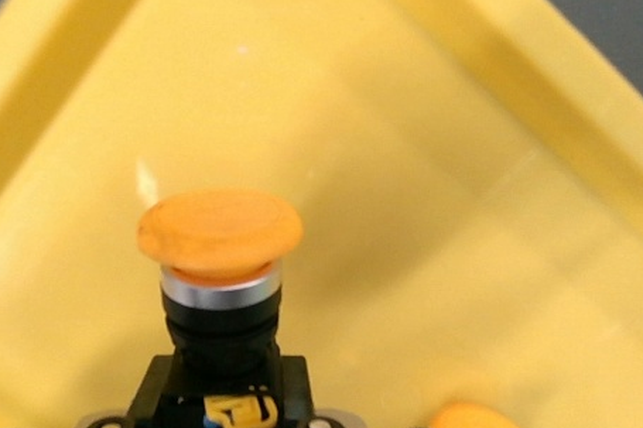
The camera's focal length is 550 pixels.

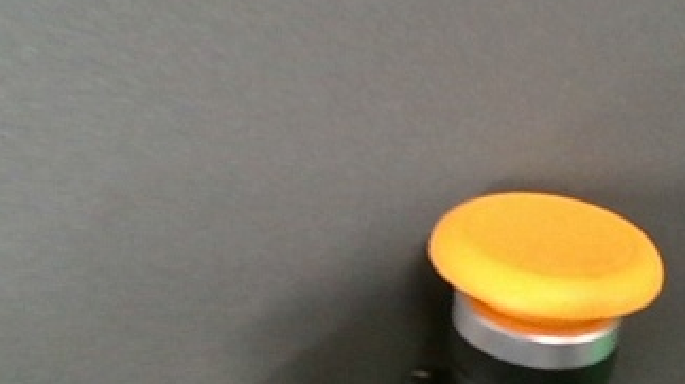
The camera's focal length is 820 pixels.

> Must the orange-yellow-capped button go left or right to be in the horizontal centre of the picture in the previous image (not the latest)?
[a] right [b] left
a
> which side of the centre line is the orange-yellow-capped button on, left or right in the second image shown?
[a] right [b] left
a
